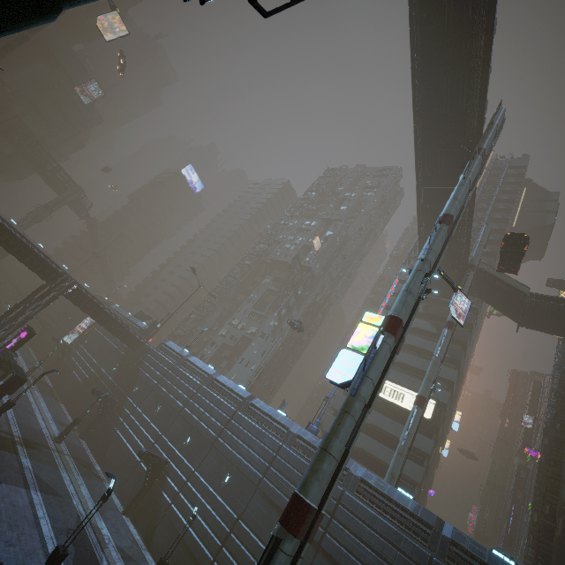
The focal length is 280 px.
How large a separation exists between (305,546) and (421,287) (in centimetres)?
1341

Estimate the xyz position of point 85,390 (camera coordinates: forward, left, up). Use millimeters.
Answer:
(37875, 26453, -14499)

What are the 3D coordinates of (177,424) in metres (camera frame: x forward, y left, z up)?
(29.61, 10.96, -14.85)

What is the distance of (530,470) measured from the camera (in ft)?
138

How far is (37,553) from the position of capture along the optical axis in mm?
15188

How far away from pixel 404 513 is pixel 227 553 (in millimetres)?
12971

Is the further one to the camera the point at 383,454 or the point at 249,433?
the point at 383,454

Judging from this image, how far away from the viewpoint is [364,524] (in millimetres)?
19016

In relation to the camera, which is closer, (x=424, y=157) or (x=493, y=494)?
(x=424, y=157)

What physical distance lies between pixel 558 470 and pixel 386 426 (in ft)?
50.0

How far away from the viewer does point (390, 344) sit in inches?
543

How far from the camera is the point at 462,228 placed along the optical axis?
32.5 meters

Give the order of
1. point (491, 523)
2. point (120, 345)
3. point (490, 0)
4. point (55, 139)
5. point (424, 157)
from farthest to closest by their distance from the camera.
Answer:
1. point (55, 139)
2. point (491, 523)
3. point (120, 345)
4. point (424, 157)
5. point (490, 0)

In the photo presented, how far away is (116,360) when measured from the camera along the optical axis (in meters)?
40.4

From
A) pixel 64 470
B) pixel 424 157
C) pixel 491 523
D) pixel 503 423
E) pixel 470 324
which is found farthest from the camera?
pixel 503 423

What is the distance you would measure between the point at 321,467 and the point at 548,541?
93.8 ft

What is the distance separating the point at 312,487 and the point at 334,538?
1317 cm

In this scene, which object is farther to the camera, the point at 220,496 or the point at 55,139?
the point at 55,139

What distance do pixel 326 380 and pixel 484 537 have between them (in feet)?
124

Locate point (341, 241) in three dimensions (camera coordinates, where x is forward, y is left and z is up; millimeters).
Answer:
(64438, -13391, 9364)

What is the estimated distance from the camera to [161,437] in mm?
28922

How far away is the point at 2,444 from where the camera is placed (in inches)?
832

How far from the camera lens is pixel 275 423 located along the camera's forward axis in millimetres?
26391
